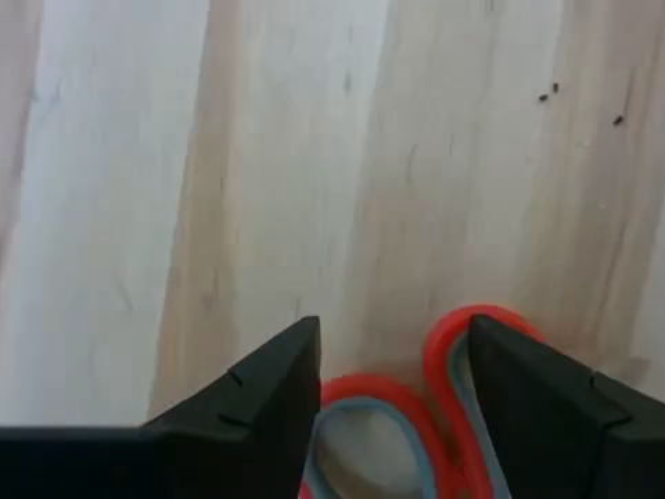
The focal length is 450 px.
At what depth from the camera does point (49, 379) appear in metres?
0.126

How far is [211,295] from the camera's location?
0.121 m

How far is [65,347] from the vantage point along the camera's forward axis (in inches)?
4.93

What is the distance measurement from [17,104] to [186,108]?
45mm

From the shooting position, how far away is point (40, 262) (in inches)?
4.90

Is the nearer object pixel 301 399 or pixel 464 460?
pixel 301 399

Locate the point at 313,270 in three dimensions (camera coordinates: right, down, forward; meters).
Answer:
(-0.005, 0.006, 0.118)

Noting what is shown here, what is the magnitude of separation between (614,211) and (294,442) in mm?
96

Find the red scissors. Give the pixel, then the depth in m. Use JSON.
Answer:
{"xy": [444, 402], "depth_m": 0.111}

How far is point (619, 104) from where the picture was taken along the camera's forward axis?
0.357ft

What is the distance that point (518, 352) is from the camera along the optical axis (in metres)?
0.081

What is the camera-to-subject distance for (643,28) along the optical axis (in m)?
0.107

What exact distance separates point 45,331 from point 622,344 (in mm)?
155

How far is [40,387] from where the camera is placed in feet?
0.415

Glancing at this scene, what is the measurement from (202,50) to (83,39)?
3.2 centimetres

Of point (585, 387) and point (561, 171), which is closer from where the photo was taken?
point (585, 387)

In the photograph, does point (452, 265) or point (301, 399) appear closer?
point (301, 399)

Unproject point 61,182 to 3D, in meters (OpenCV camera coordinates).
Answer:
(-0.072, -0.018, 0.123)
